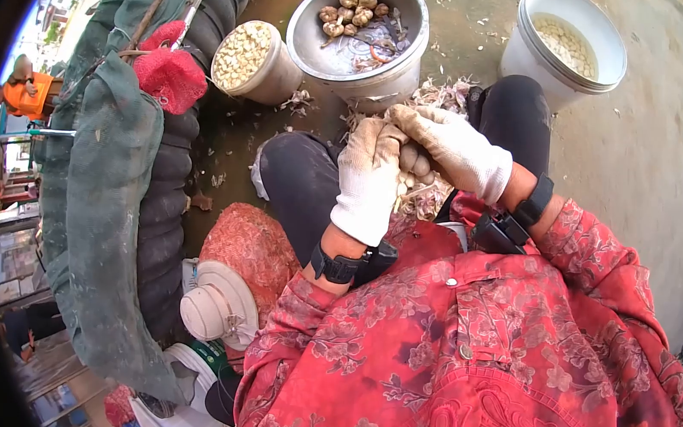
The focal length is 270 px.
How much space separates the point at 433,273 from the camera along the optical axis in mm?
245

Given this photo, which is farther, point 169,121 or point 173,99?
point 169,121

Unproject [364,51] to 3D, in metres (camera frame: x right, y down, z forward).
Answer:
(0.043, -0.399, 0.565)

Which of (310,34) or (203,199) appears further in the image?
(203,199)

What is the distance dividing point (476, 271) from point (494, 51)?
917 millimetres

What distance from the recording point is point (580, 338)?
5.08 inches

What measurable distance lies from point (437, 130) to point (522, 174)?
10.0cm

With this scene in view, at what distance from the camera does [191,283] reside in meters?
1.07

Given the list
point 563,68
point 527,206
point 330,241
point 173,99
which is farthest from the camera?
point 173,99

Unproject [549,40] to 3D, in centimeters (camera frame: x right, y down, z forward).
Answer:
(60.5, -53.9, 48.3)

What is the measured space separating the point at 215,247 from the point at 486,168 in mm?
800

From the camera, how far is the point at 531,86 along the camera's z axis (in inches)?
11.58

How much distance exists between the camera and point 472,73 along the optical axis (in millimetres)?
741

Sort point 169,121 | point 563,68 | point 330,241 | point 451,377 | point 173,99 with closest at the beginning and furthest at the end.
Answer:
point 451,377
point 330,241
point 563,68
point 173,99
point 169,121

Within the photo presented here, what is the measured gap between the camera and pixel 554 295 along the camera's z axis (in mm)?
179

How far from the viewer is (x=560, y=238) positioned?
0.662 feet

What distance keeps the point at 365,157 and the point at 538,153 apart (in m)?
0.27

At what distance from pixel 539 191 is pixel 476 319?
0.14 metres

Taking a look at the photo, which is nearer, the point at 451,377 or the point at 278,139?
the point at 451,377

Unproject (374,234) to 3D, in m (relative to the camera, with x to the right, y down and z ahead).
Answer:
(0.034, 0.022, 0.276)

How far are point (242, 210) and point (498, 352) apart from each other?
856 millimetres

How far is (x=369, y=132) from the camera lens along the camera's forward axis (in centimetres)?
25.9

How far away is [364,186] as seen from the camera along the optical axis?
25.3 cm
